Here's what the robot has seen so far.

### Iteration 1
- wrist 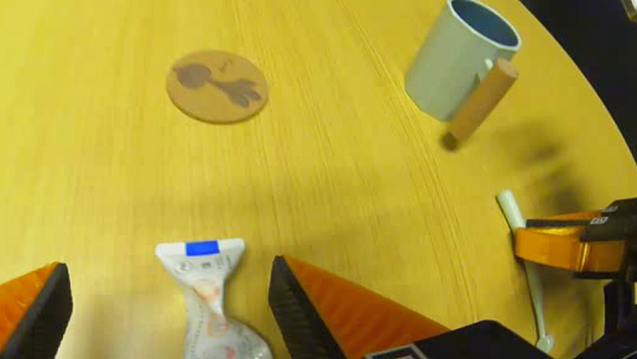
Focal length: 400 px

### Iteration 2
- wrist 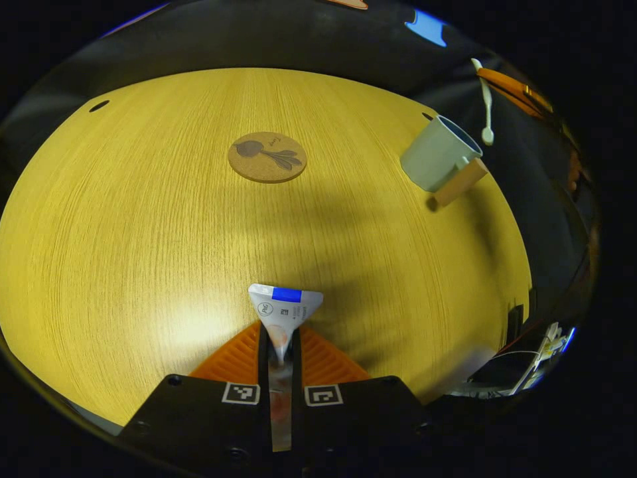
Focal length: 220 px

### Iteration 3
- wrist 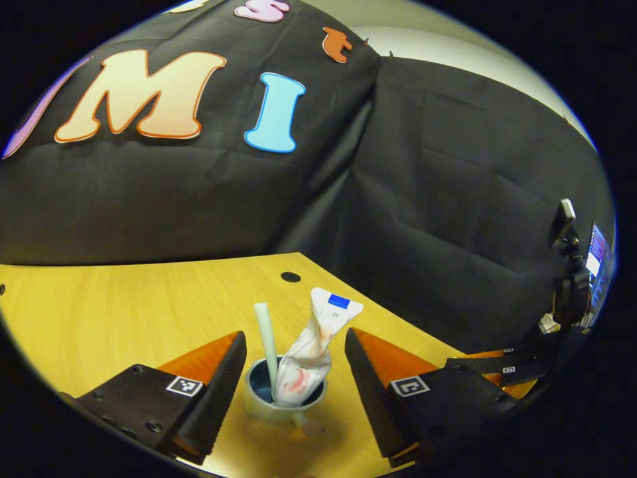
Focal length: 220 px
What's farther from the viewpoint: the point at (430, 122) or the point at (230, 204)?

The point at (430, 122)

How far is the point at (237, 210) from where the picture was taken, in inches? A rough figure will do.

22 inches

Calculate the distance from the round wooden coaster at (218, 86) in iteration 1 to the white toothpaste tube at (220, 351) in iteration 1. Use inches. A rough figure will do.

8 inches

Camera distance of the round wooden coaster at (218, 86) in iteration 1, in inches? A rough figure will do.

11 inches

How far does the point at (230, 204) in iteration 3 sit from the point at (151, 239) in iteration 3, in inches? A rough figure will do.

9 inches

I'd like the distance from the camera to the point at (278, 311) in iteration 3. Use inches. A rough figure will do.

18 inches

